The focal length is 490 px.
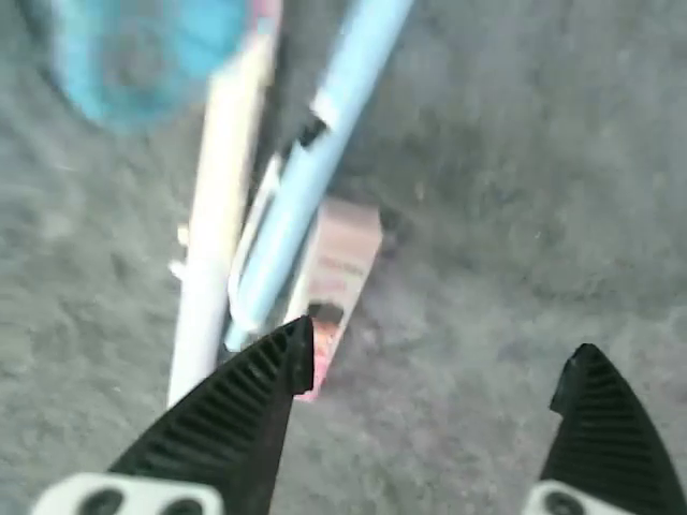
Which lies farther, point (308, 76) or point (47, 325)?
point (47, 325)

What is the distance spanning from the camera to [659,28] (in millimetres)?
111

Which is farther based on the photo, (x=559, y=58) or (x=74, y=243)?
(x=74, y=243)

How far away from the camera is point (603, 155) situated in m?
0.124

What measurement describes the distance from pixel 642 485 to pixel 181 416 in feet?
0.262

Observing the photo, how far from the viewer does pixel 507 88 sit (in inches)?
4.62

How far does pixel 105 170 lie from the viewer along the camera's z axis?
0.422 feet

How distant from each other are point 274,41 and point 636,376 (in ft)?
0.472

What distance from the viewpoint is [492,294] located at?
141 millimetres

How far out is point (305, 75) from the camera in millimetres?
117

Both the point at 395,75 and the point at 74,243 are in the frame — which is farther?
the point at 74,243

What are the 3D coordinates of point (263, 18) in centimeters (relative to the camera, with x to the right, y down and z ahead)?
(-1.6, -5.1, 10.6)

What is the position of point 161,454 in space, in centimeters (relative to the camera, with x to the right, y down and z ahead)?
(-3.0, 3.4, 8.3)

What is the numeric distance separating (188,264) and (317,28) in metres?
0.070

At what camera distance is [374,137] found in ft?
0.404

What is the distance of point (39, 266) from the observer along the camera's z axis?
0.468 feet

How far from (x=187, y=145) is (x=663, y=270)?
0.134m

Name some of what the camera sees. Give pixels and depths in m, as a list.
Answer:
- little block (337, 267): 0.122 m
